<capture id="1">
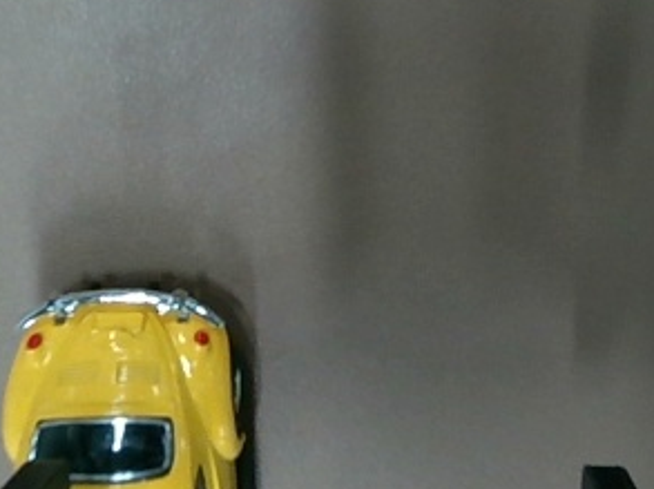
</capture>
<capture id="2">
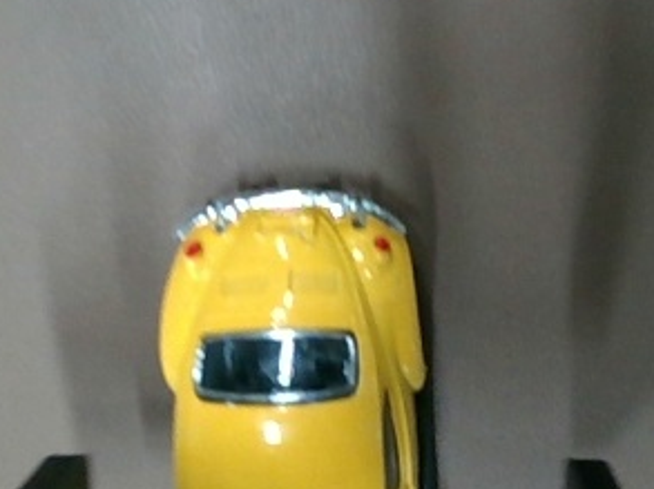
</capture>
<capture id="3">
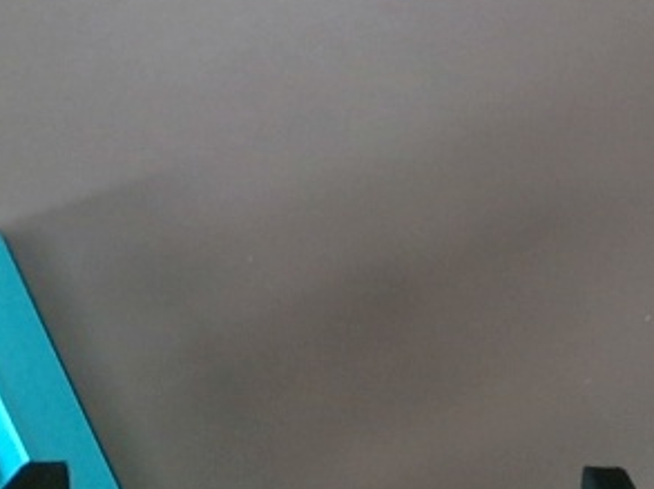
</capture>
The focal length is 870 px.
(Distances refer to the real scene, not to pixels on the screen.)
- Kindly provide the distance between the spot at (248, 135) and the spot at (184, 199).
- about 6.0 centimetres
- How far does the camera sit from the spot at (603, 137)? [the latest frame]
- about 54.4 centimetres
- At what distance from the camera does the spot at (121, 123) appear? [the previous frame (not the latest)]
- about 16.2 centimetres
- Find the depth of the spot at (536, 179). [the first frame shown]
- about 17.7 centimetres
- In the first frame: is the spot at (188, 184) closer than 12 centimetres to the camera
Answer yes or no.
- no
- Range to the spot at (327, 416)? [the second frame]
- about 14.1 centimetres
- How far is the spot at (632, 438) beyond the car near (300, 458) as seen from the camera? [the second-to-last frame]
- about 2.9 centimetres
